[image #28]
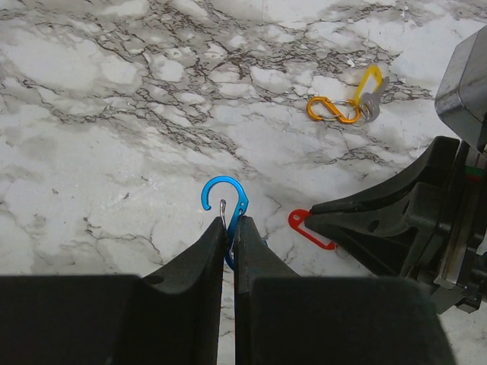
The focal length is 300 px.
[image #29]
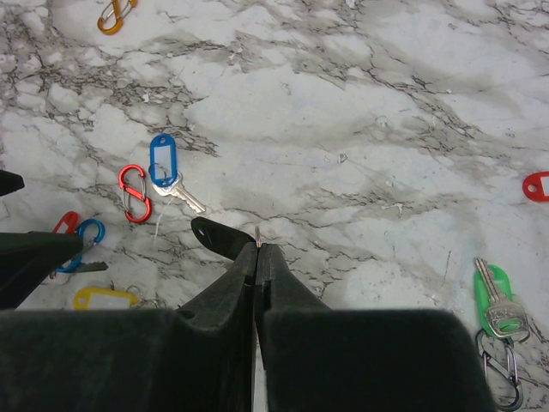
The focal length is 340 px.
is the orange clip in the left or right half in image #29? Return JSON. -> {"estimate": "left"}
